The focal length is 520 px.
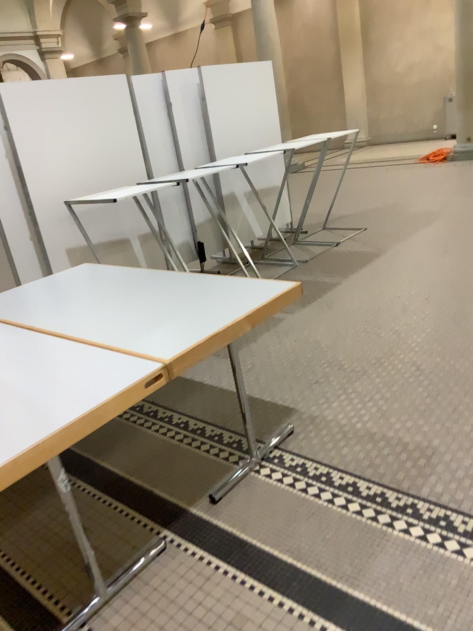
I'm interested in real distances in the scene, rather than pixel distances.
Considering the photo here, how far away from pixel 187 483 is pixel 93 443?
67 cm

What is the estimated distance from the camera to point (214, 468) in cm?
239

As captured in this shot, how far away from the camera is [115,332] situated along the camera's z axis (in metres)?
2.12

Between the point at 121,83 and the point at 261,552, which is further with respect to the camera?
the point at 121,83

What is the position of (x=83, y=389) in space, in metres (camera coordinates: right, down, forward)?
(-0.50, 0.27, 1.72)

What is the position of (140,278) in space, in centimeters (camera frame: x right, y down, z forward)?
(-51, -16, 280)

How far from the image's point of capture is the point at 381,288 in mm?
4145

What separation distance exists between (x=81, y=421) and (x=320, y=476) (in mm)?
1117

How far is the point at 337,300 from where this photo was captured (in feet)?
13.3

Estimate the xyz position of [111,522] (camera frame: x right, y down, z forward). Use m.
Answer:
(-0.51, 0.88, 2.16)

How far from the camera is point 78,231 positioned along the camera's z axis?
4109 millimetres

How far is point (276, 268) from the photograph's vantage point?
4949 millimetres

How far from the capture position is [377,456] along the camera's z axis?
90.0 inches

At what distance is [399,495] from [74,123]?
11.5ft

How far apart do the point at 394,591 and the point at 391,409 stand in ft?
3.52

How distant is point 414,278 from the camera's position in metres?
4.23

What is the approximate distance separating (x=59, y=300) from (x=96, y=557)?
125 cm

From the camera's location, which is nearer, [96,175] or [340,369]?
[340,369]

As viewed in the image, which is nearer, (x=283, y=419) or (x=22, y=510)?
(x=22, y=510)

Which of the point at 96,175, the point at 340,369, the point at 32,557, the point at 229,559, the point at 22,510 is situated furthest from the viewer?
the point at 96,175

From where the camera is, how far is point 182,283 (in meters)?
2.57

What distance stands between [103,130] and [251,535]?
3478mm

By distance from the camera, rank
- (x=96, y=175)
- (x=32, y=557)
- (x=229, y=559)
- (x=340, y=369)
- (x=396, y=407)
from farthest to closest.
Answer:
(x=96, y=175) > (x=340, y=369) > (x=396, y=407) > (x=32, y=557) > (x=229, y=559)
